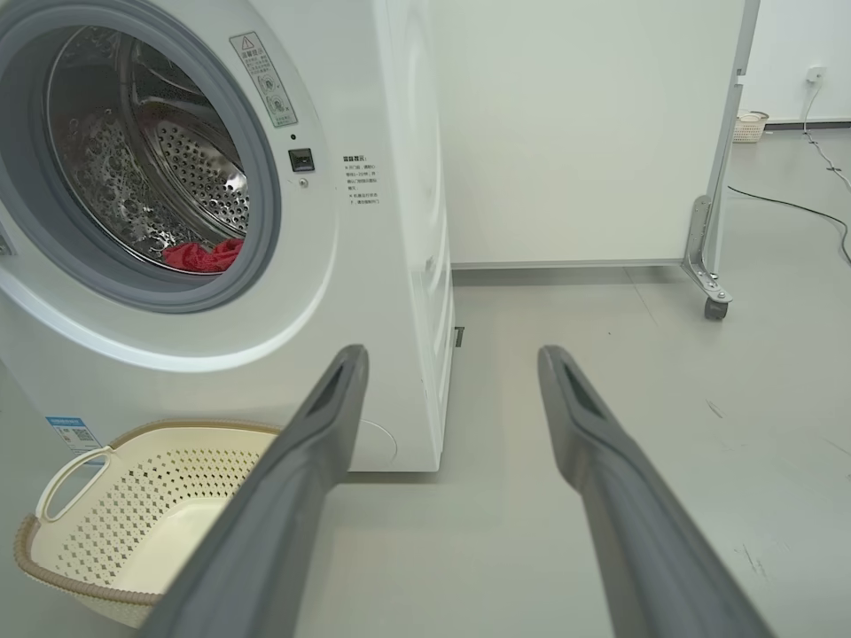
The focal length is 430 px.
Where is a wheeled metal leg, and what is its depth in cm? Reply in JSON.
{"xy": [717, 302], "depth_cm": 87.7}
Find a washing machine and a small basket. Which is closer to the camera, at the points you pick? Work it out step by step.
Washing machine: at (158, 158), depth ≈ 73.5 cm
Small basket: at (106, 550), depth ≈ 51.5 cm
Comparison: 51.5 < 73.5
Closer: small basket
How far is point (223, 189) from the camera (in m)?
0.768
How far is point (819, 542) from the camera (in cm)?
49.0
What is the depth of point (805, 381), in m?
0.722
